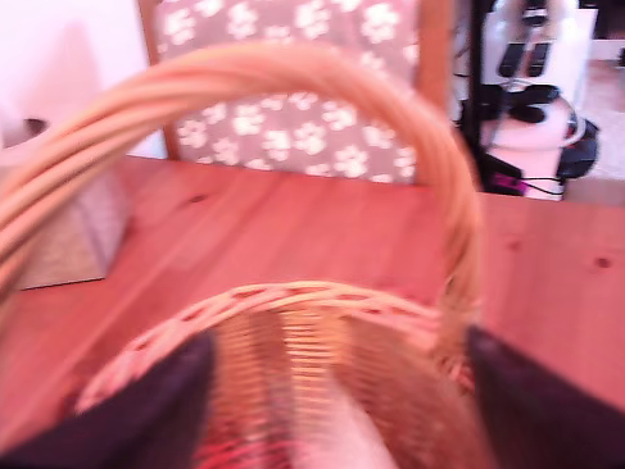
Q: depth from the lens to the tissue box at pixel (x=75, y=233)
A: 47.0cm
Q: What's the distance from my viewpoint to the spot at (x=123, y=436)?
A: 9.0cm
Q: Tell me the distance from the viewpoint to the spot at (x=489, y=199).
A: 51.6cm
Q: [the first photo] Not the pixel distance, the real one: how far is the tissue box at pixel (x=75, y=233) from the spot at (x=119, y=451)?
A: 41.6cm
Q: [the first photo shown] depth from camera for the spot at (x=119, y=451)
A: 8.9cm
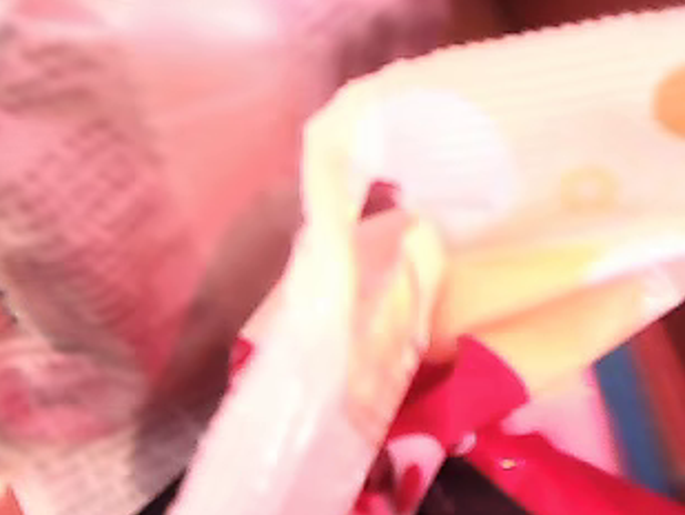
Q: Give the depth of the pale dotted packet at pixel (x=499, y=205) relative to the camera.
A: 9.6cm
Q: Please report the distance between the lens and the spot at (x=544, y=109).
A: 9.6cm
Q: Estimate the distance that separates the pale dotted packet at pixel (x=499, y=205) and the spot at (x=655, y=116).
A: 1.9cm
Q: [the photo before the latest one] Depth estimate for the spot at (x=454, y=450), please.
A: 25.7cm
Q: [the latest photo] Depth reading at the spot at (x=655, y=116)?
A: 10.1cm
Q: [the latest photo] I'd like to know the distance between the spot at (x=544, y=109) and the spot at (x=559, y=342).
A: 2.6cm
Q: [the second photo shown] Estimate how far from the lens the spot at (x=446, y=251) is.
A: 9.5cm
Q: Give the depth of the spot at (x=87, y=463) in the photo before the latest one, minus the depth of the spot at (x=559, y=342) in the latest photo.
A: -2.6cm
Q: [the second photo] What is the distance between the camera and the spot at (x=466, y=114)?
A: 9.2cm
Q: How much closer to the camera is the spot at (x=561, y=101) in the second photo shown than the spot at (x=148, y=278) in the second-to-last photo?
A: 39.8cm
